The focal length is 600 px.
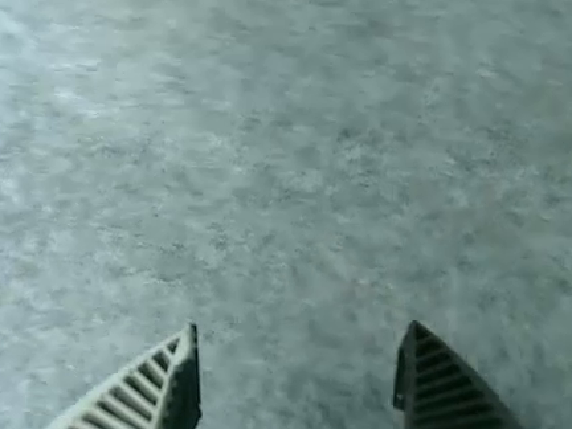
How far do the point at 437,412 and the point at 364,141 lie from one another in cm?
12.2

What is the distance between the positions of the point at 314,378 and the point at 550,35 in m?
0.152

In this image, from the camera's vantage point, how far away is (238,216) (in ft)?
0.634

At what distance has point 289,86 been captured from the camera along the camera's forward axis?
21.1cm

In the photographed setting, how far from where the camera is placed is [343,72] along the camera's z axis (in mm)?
215

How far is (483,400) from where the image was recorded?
101mm

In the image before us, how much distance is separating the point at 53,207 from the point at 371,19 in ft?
0.425

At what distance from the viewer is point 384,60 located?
21.8cm

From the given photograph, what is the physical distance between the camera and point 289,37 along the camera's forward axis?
217 millimetres

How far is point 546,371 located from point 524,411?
0.047 feet

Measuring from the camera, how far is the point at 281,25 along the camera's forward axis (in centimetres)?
21.9

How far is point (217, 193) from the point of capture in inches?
7.69

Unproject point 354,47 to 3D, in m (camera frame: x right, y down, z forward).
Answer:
(0.024, -0.059, 0.219)

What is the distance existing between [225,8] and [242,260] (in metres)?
0.093

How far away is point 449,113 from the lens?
21.4 centimetres

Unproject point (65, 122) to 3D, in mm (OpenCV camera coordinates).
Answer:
(-73, -31, 199)

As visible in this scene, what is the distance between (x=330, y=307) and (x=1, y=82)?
0.133 metres

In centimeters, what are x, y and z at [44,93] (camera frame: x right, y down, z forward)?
(-8.1, -4.1, 20.1)
